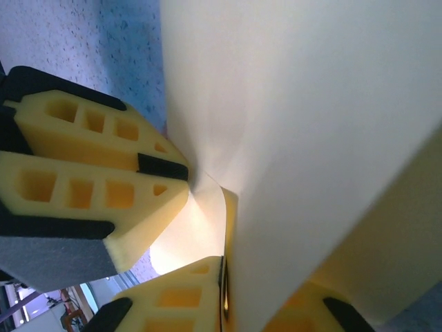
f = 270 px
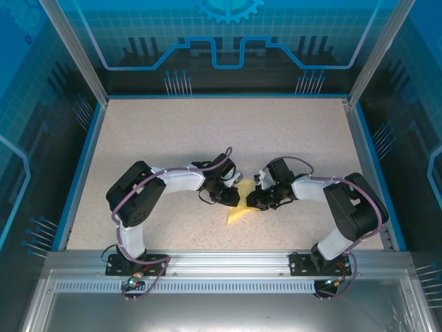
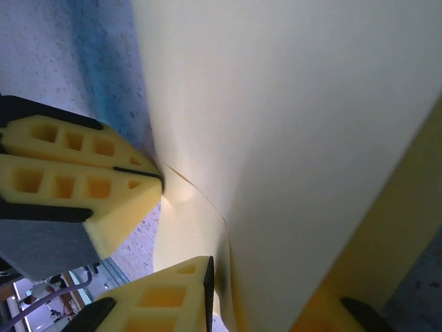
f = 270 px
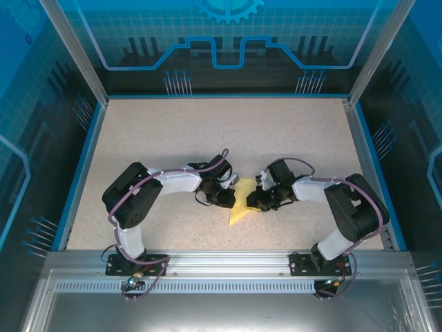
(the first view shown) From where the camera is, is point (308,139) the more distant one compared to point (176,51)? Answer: no
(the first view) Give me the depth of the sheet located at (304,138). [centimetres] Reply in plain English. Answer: Maybe 6.5 centimeters.
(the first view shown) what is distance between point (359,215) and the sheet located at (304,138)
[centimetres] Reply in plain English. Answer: Approximately 2.1 centimeters.
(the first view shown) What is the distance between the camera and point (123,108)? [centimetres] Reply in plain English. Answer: About 11.1 centimeters from the camera.
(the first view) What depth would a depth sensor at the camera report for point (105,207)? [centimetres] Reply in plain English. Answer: Maybe 8.3 centimeters.
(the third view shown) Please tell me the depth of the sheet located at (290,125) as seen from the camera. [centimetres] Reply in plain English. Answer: Depth: 6.5 centimeters.
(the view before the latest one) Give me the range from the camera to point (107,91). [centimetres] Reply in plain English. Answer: Depth: 14.0 centimeters.
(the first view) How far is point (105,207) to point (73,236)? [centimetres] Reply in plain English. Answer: I'd say 1.2 centimeters.
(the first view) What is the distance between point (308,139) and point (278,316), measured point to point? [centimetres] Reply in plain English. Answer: roughly 4.1 centimeters
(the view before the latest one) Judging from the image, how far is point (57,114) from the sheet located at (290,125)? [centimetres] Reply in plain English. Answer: Straight line: 10.2 centimeters.
